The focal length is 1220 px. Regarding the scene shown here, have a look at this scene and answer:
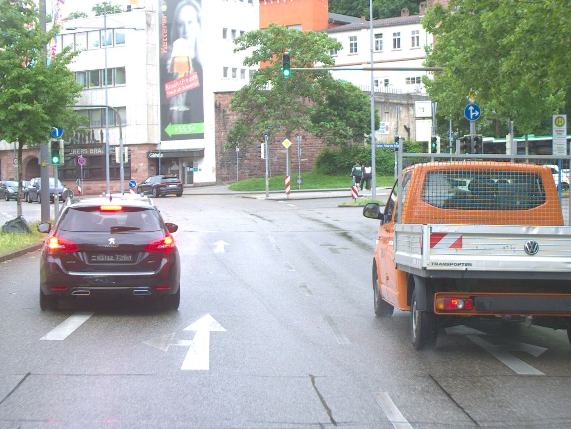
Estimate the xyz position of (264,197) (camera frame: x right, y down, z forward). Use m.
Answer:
(-1.19, -0.98, 70.91)

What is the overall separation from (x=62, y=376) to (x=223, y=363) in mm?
1592

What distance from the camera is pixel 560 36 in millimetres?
26815

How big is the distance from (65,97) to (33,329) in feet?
67.1

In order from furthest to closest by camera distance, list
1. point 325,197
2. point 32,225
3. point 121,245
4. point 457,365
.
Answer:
1. point 325,197
2. point 32,225
3. point 121,245
4. point 457,365

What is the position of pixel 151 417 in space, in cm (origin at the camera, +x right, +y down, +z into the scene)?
(-93, 140, 849)

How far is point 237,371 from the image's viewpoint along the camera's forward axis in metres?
10.7

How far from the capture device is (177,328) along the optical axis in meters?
14.1

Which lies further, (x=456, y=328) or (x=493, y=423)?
(x=456, y=328)

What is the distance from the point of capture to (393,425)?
8.51 meters

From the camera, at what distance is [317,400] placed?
924 centimetres

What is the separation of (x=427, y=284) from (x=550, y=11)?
1561 cm

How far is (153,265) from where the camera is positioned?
14535 millimetres

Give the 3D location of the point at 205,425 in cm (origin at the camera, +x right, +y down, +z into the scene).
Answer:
(-53, 141, 820)

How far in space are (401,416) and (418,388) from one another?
1.53 m

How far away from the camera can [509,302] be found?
11.0 m

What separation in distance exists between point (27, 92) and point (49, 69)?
88 cm

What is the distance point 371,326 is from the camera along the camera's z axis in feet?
47.9

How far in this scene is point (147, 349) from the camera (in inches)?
479

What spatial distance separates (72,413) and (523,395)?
12.0ft

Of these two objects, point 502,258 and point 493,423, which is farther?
point 502,258

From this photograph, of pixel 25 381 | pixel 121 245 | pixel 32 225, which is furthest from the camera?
pixel 32 225

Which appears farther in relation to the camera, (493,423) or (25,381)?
(25,381)
